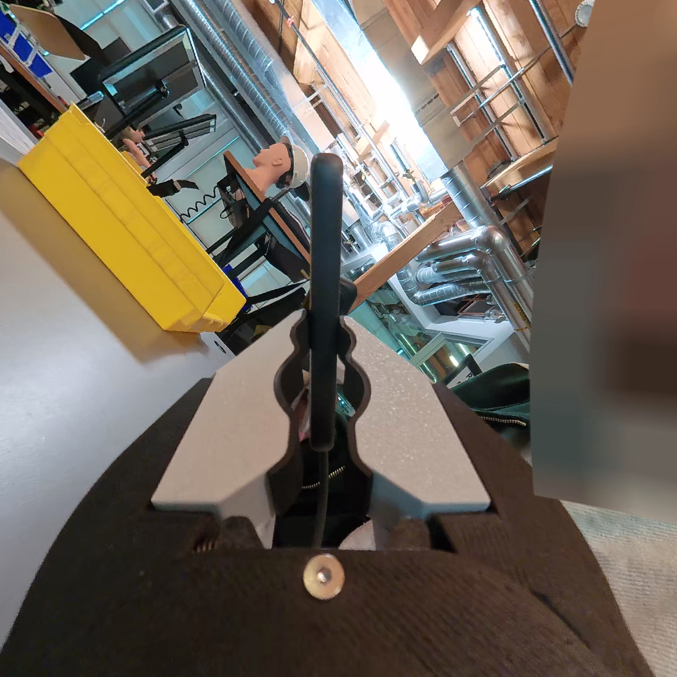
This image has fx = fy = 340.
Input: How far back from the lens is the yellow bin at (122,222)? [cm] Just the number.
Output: 41.5
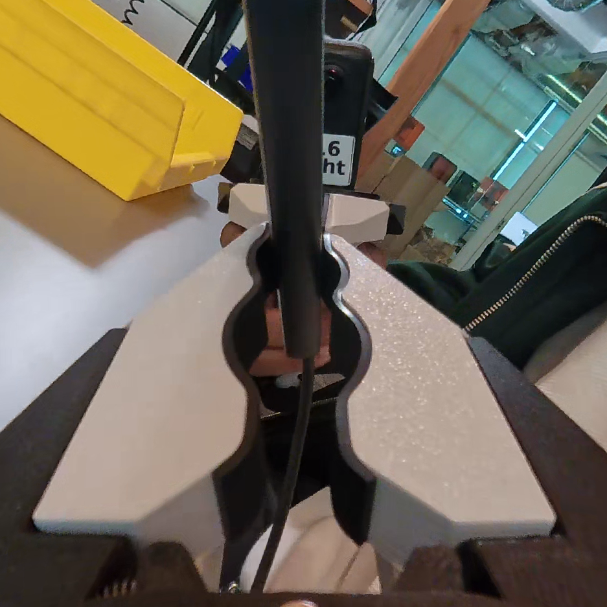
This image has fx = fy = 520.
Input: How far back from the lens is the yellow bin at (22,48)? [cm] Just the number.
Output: 40.4
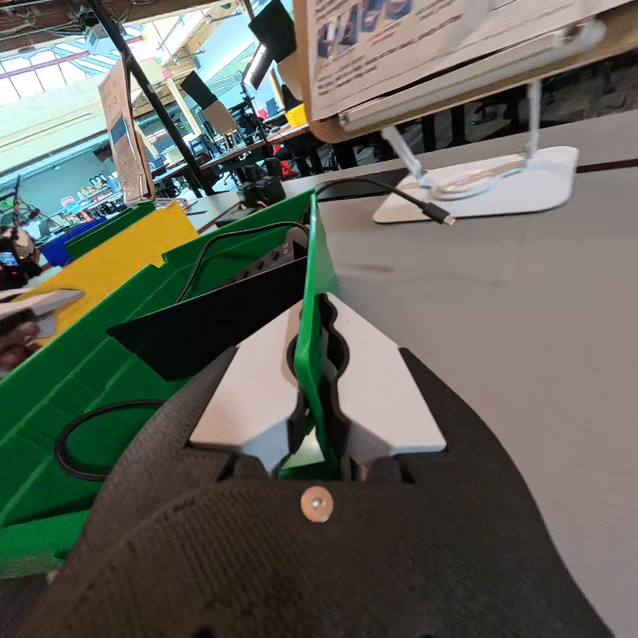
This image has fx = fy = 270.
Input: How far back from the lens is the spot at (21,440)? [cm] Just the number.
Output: 16.1
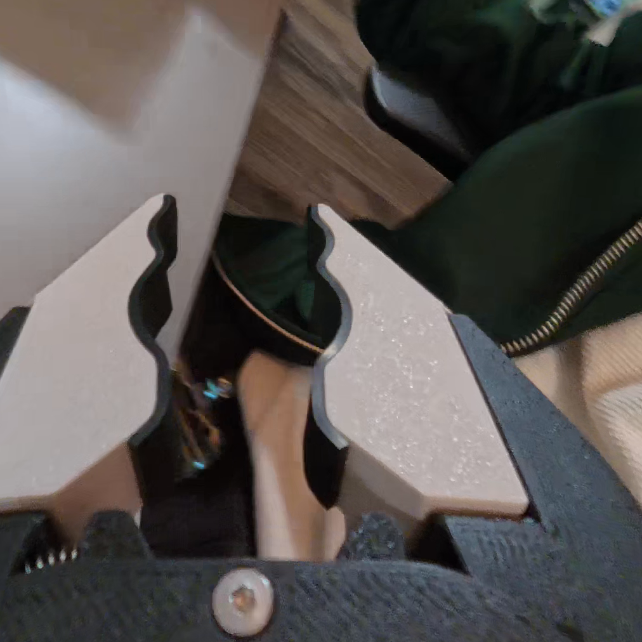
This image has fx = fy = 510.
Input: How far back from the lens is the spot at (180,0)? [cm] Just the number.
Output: 26.4
